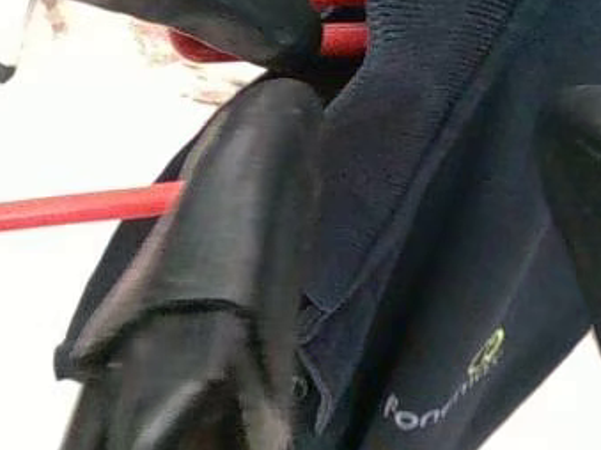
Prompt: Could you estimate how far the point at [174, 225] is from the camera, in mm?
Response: 69 mm from the camera.

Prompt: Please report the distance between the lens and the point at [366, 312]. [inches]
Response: The depth is 6.8 in.

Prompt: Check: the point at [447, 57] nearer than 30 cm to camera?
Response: Yep

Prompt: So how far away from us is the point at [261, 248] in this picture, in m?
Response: Somewhere near 0.066 m.

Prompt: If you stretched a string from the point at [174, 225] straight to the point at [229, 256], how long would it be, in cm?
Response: About 0.8 cm, straight-line.

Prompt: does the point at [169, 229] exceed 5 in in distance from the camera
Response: Nope

